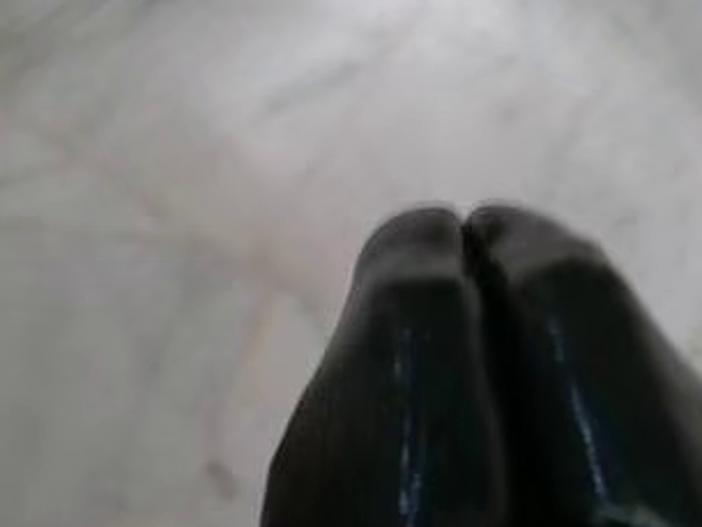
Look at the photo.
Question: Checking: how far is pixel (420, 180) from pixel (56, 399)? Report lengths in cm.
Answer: Around 35.2 centimetres

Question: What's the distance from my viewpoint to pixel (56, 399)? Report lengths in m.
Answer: Around 0.779 metres

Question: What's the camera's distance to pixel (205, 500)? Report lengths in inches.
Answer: Around 28.3 inches

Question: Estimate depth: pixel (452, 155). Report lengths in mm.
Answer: Around 718 millimetres

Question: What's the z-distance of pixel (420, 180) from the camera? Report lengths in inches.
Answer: Around 28.3 inches

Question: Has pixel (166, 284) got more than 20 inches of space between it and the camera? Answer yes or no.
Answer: Yes

